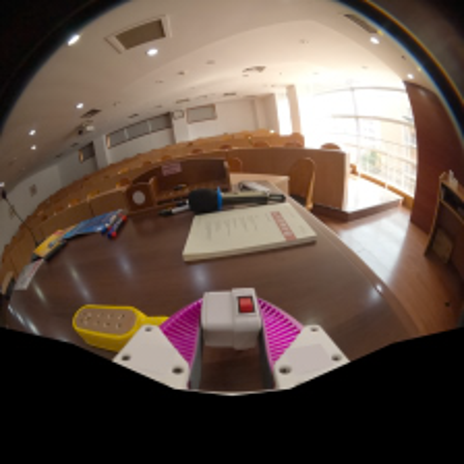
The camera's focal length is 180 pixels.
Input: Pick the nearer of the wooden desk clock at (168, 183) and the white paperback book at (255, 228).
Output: the white paperback book
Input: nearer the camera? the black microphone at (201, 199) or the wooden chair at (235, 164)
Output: the black microphone
